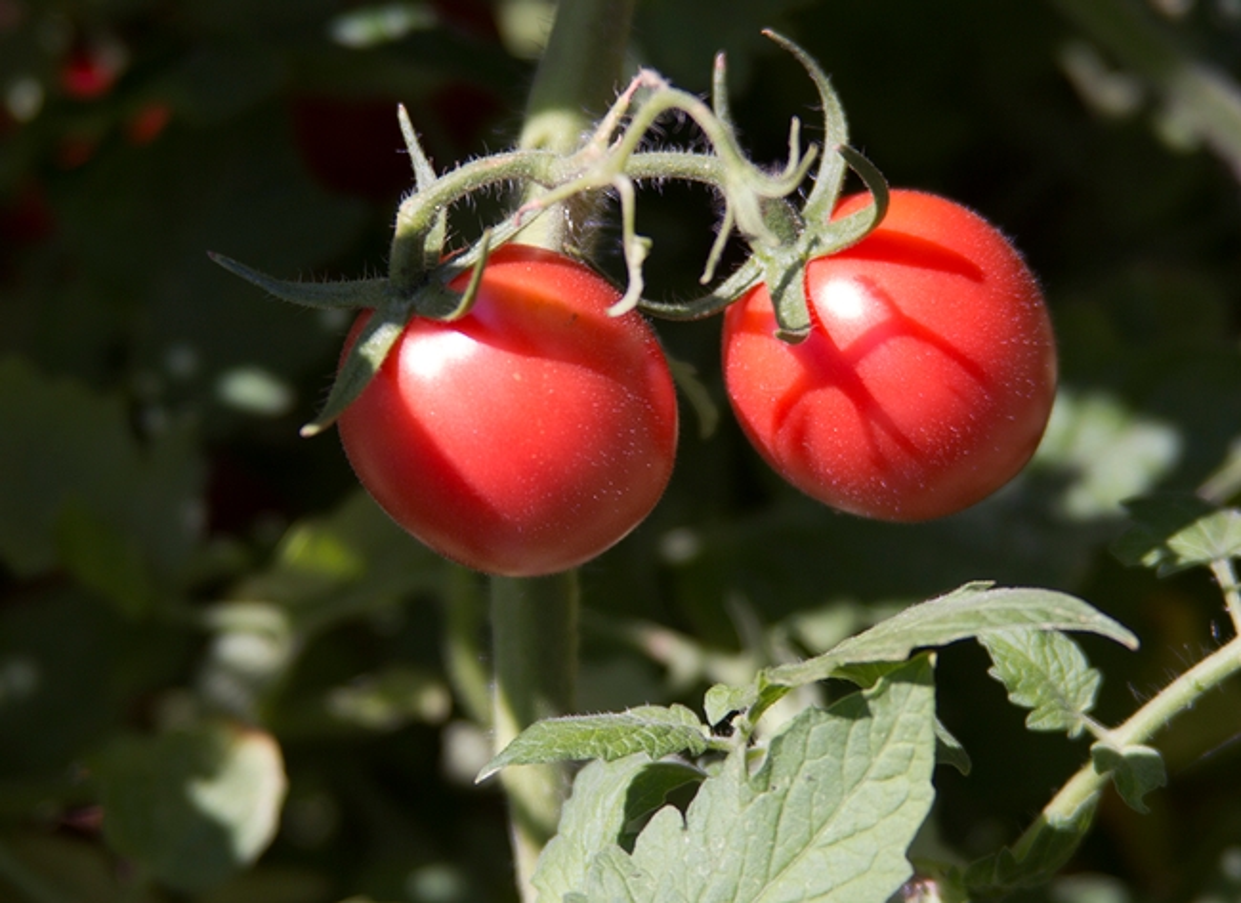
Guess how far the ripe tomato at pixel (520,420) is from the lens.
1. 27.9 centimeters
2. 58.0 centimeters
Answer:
1.
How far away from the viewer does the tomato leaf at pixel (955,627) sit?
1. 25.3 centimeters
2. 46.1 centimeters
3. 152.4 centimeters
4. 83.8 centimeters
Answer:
1.
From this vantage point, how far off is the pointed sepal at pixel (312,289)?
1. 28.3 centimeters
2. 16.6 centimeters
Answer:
1.
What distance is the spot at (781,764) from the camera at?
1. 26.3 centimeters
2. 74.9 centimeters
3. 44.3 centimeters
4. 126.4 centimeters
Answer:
1.
